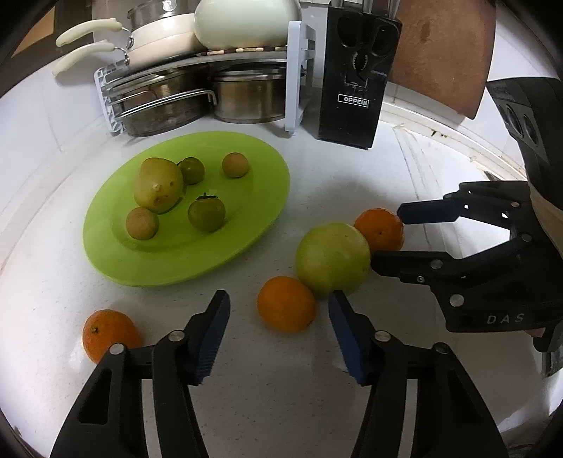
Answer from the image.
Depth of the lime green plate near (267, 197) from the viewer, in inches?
7.1
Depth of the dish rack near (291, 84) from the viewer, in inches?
8.4
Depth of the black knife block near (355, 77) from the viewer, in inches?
8.2
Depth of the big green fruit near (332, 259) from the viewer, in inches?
4.7
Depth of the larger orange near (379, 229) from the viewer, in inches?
5.5
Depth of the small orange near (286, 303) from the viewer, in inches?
4.5
